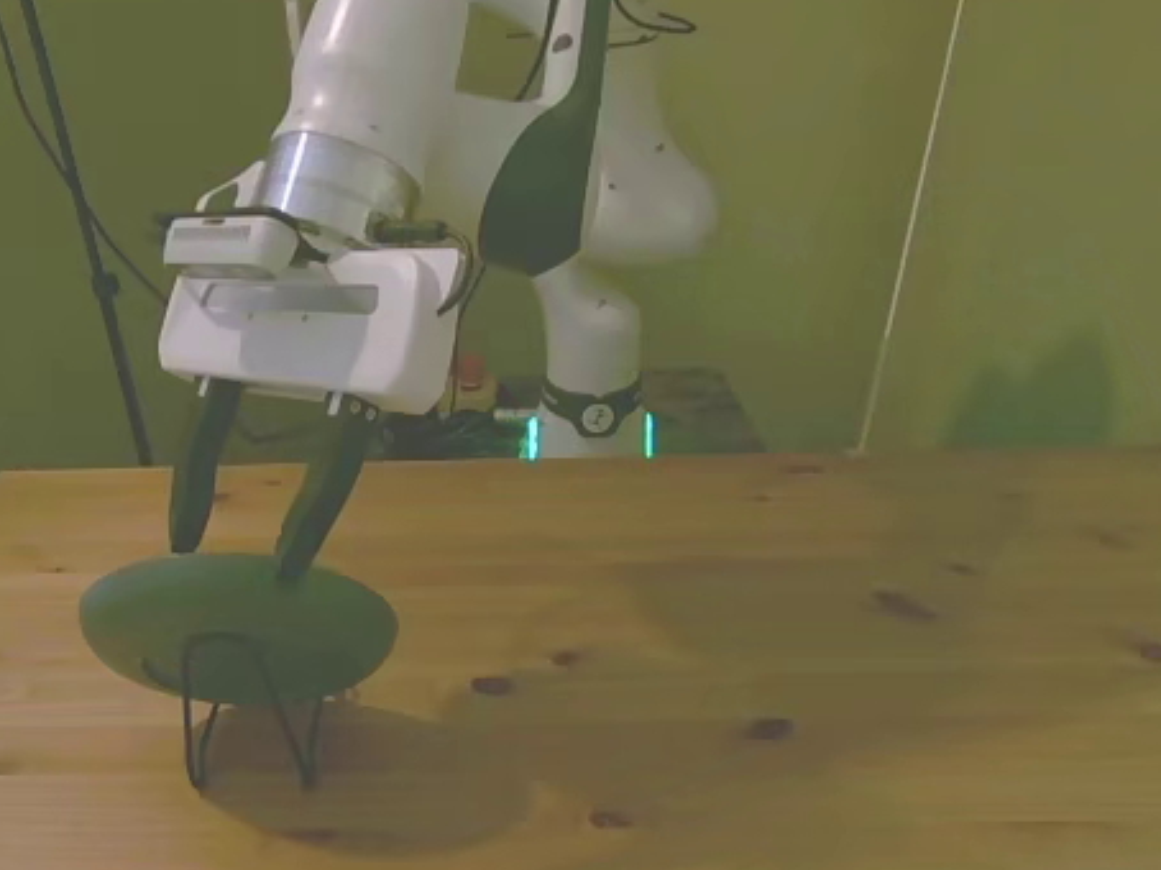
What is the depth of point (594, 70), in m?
0.618
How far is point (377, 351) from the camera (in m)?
0.480
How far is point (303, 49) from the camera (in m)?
0.526
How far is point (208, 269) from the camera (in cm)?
57.4
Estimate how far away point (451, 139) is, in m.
0.585
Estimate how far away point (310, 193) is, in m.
0.505
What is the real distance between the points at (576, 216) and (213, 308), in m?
0.219
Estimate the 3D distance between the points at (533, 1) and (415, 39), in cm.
20.7
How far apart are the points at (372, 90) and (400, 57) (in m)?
0.023
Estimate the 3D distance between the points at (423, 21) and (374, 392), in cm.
20.1
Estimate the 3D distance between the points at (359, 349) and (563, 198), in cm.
17.9
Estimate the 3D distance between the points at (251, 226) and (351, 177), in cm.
6.5
